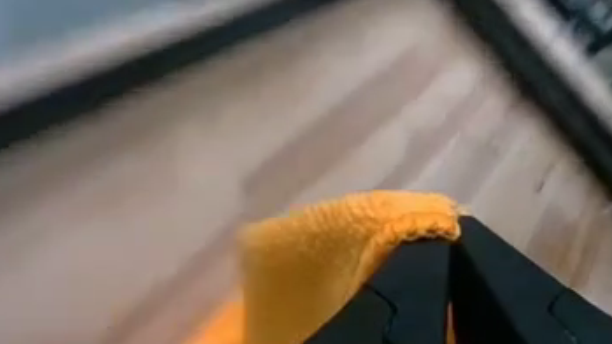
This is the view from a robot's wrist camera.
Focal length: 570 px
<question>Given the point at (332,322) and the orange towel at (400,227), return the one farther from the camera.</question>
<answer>orange towel at (400,227)</answer>
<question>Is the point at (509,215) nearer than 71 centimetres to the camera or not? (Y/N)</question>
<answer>Y</answer>
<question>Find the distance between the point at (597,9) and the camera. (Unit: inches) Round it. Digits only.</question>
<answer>90</answer>
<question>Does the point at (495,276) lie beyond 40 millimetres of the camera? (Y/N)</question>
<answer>Y</answer>
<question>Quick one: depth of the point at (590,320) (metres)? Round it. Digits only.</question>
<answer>0.06</answer>
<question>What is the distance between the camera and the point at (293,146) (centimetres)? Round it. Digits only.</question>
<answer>36</answer>
